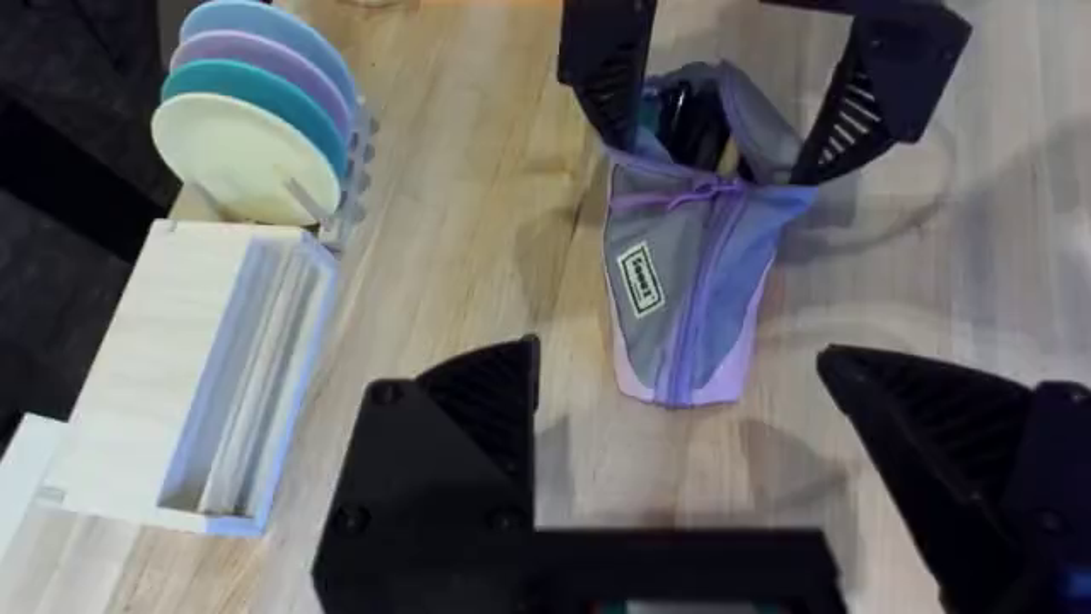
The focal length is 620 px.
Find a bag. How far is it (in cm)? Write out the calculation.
Location: (694, 220)
Opposite edges: (606, 228), (777, 239)
Span in the image = sqrt((777 - 606)**2 + (239 - 228)**2) = 171 px
Real span ~ 9.4 cm
Distance = focal length * real span / span in the image = 620 * 9.4 / 171 = 34.1 cm
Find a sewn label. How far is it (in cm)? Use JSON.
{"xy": [634, 261], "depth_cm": 34.7}
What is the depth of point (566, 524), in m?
0.349
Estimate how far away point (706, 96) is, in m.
0.376
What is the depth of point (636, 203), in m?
0.350
